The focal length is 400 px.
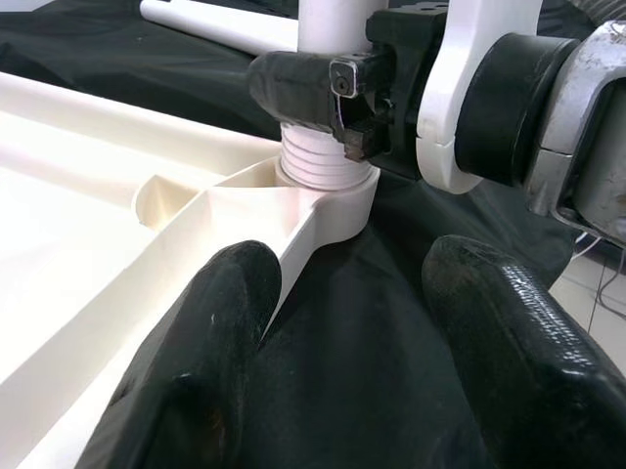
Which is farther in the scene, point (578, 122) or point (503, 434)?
point (578, 122)

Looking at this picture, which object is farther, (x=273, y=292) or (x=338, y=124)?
(x=338, y=124)

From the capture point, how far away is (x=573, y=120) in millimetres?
98

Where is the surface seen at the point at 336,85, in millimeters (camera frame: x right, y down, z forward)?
(7, -48, 128)

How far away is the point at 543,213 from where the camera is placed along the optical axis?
0.115 meters

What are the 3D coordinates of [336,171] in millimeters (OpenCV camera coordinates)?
(12, -33, 205)

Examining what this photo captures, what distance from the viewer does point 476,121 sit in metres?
0.114

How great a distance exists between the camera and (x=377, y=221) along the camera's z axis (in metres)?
0.260

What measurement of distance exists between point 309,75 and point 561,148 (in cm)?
8.5

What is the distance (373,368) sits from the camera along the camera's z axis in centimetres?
18.6

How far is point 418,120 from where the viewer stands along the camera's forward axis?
0.401 ft

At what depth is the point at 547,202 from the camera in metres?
0.112

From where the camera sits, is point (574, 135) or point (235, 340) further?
point (574, 135)

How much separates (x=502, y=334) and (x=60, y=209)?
0.246 metres

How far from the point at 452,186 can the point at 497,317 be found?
7.4cm

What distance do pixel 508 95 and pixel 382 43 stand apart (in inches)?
1.72

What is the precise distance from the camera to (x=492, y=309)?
68mm

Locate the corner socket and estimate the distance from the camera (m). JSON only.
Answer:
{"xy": [327, 201], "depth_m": 0.213}
